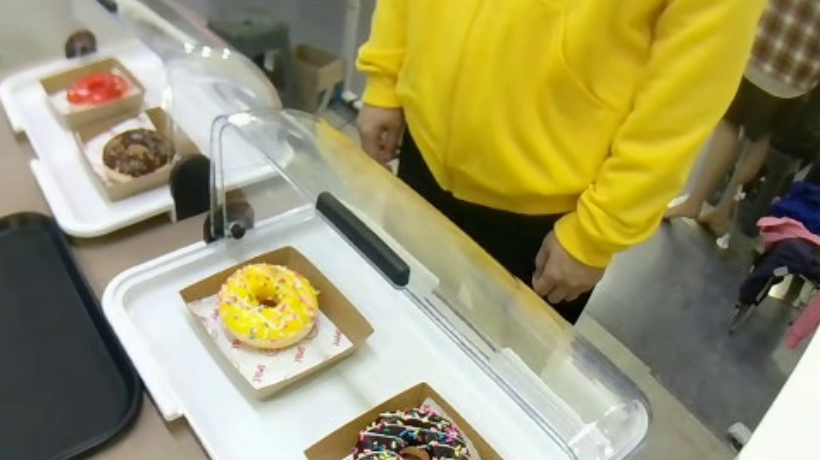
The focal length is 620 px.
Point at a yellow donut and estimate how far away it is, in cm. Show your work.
Pixel: (266, 302)
Edges: (219, 305), (317, 305)
Size in the image = 317 - 219 = 98 px
True size: about 9.1 cm
Depth = focal length * true size / size in the image = 620 * 9.1 / 98 = 57.6 cm
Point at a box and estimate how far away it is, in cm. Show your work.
Pixel: (266, 371)
Edges: (214, 349), (335, 286)
Size in the image = sqrt((335 - 214)^2 + (349 - 286)^2) = 136 px
True size: about 13.3 cm
Depth = focal length * true size / size in the image = 620 * 13.3 / 136 = 60.6 cm
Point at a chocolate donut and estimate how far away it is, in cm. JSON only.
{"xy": [136, 154], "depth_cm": 73.3}
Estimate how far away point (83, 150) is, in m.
0.749
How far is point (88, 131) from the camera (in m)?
0.794
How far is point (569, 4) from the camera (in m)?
0.514
